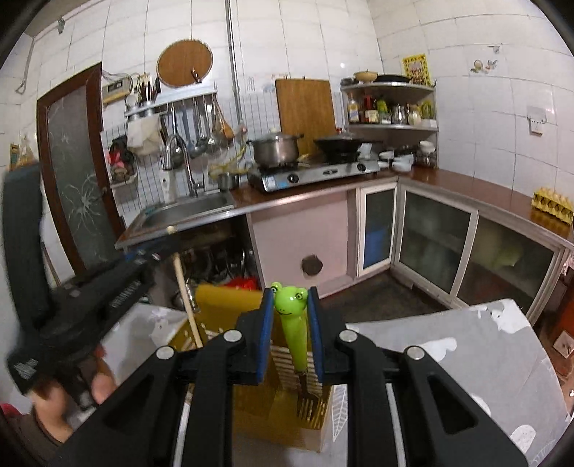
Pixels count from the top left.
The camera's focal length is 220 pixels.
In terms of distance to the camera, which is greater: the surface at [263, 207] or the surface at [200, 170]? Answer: The surface at [200, 170]
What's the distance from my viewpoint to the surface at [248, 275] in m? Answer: ~1.32 m
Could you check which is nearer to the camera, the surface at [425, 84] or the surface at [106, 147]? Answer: The surface at [106, 147]
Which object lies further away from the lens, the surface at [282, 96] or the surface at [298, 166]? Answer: The surface at [282, 96]
